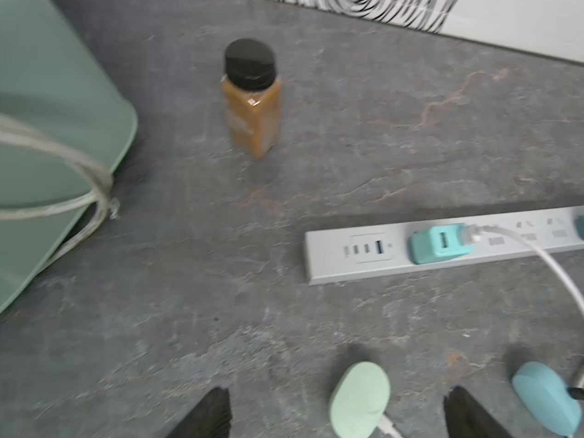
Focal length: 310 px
Sideways distance, fingertips to the power strip?
=> 1.3 cm right
Whether the teal adapter at (434, 245) is to the gripper's right.
a. No
b. Yes
=> b
tcp to the power strip along the approach axis, how far
a. 11.5 cm
b. 18.4 cm
=> b
Advance the TCP 40 cm along its approach direction: would it remain short of the teal adapter at (434, 245)?
a. No
b. Yes
=> a
